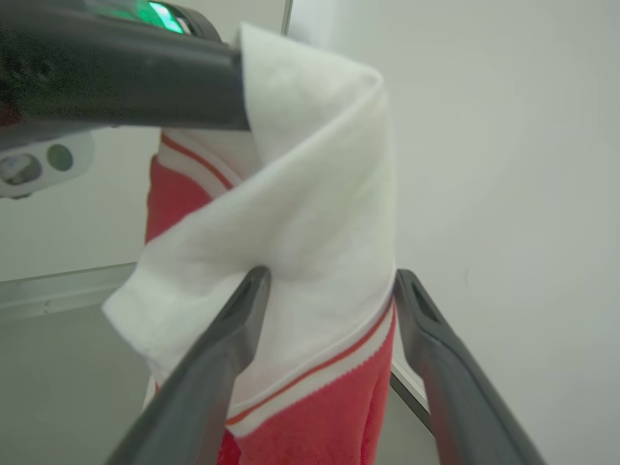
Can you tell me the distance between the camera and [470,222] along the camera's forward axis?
492 millimetres

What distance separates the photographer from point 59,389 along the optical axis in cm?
49.0

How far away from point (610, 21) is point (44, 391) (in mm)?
911

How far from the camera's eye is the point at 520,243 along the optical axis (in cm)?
43.7

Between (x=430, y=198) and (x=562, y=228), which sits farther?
(x=430, y=198)

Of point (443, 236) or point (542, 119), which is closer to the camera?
point (542, 119)

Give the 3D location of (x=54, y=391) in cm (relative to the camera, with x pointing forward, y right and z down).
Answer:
(48.3, -39.9, 24.7)

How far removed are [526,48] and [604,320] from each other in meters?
0.375

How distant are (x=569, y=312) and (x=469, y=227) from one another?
185mm

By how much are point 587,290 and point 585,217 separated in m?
0.095

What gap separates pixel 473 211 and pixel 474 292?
13.5 cm

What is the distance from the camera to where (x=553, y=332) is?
0.407 metres

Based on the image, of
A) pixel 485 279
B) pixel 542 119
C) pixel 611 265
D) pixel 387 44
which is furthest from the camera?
pixel 387 44

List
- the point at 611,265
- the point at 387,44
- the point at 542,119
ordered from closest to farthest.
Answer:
the point at 611,265, the point at 542,119, the point at 387,44

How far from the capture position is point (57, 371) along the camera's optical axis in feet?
1.693

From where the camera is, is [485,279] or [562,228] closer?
[562,228]

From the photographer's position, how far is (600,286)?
1.164 feet

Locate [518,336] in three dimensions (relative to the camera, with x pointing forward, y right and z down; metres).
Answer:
(0.448, 0.323, 0.160)

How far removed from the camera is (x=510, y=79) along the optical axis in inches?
16.96

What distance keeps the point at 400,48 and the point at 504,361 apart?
57.5cm

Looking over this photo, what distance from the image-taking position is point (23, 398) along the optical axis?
1.533 feet

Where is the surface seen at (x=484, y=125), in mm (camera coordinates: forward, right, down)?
(463, 262, -162)

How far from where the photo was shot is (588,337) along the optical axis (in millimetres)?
370
